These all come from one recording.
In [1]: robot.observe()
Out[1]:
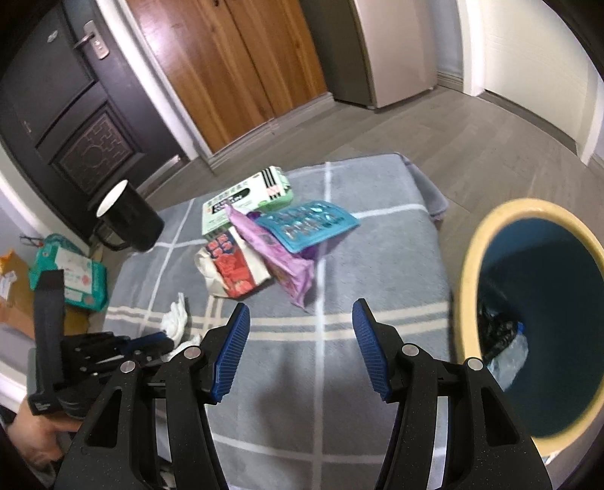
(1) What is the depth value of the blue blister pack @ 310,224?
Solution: 8.9 inches
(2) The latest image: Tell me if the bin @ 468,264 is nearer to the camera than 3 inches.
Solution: no
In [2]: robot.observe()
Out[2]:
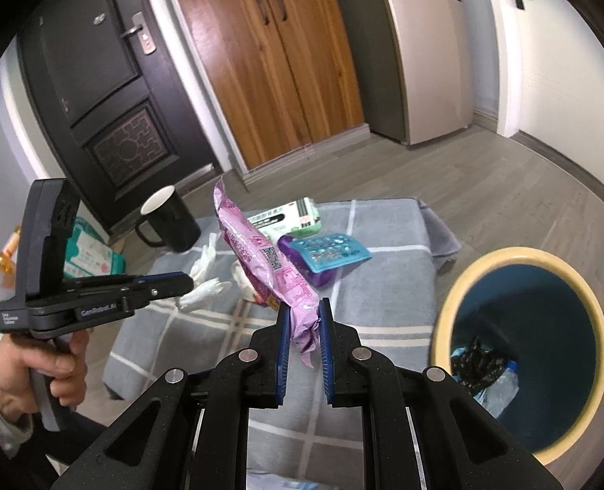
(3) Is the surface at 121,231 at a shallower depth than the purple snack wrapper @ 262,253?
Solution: no
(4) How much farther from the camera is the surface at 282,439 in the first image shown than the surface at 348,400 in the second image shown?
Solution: 3.2 inches
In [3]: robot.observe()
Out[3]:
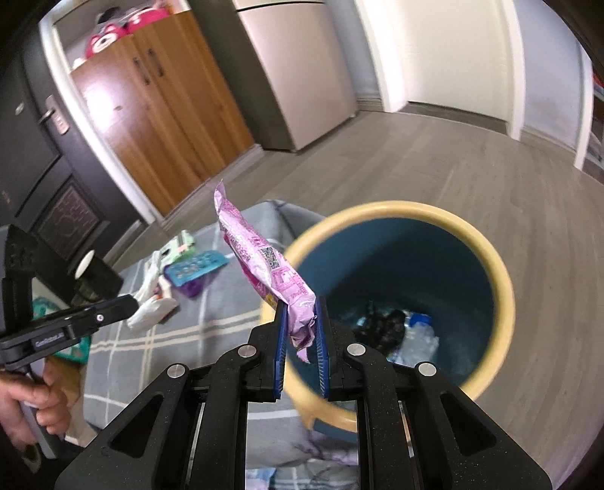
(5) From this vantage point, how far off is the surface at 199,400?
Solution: 2.4 inches
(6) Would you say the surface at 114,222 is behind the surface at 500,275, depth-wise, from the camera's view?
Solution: yes
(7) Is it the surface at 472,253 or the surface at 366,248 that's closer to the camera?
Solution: the surface at 472,253
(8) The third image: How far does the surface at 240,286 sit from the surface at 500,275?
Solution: 12.5 inches
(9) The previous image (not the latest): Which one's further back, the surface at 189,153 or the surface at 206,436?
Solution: the surface at 189,153
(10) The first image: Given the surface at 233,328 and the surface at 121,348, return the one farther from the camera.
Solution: the surface at 121,348
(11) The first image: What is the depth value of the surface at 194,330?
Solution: 9.3 inches
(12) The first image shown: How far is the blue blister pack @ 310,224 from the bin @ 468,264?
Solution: 5.9 inches
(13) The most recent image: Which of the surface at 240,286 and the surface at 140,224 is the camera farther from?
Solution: the surface at 140,224
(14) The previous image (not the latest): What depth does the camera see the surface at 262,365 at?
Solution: 3.0 inches
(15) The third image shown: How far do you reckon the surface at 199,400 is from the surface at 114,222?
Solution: 61.5 inches
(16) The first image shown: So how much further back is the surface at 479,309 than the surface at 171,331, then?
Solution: 2.1 inches
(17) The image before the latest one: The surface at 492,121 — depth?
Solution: 35.0 inches
